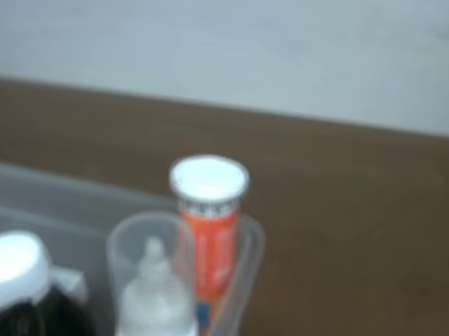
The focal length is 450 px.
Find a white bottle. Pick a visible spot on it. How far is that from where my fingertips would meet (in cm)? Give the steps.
Where the fingertips would meet: pixel (254, 325), depth ≈ 9.5 cm
White bottle: pixel (157, 329), depth ≈ 16.6 cm
Forward = object depth − fingertip depth = 16.6 − 9.5 = 7.1 cm
Right of the fingertips ≈ -3.6 cm
Down from the fingertips ≈ 2.8 cm
Straight-line distance = √(forward² + right² + down²) = √(7.1² + (-3.6)² + 2.8²) = 8.4 cm
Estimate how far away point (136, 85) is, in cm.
65.5
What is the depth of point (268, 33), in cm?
58.3
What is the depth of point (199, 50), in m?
0.612
